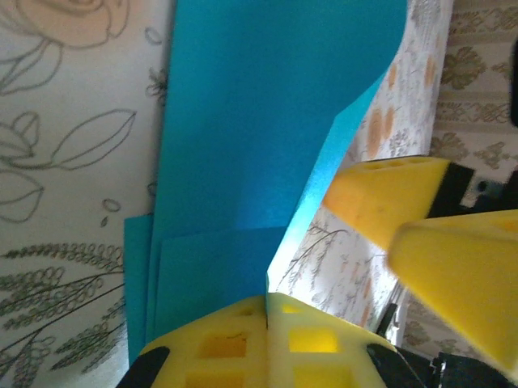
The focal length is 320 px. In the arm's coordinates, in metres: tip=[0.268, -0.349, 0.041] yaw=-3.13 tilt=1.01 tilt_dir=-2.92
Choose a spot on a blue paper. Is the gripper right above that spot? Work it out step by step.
Blue paper: pixel (137, 228)
Where the gripper would land: (206, 286)
Gap right in the image ≈ -0.024 m
Gap up in the image ≈ 0.029 m
Image right, in the arm's axes = (cos(yaw), sin(yaw)) = (cos(-3.13), sin(-3.13)) = (-1.000, -0.012)
Image up, in the arm's axes = (-sin(yaw), cos(yaw)) = (0.012, -1.000)
Move = gap right * image right + gap up * image up = -0.024 * (-1.000, -0.012) + 0.029 * (0.012, -1.000) = (0.024, -0.029) m
New position = tip + move = (0.268, -0.349) + (0.024, -0.029) = (0.292, -0.378) m
Distance to move = sqrt(0.024^2 + (-0.029)^2) = 0.038 m
Lined up (within 0.02 m)? 0.038 >= 0.02, so no
